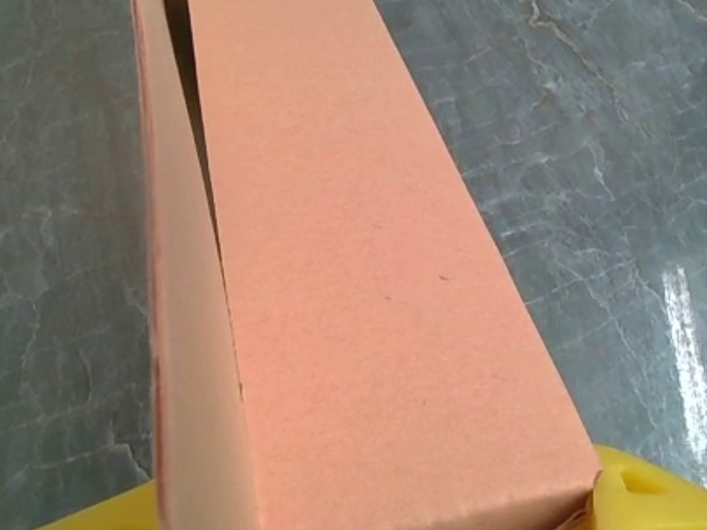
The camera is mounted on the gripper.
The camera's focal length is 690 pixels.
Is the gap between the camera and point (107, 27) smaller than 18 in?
yes

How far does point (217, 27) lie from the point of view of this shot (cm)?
approx. 13.2 cm

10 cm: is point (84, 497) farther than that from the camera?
yes

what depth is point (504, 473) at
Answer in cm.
approx. 7.4 cm

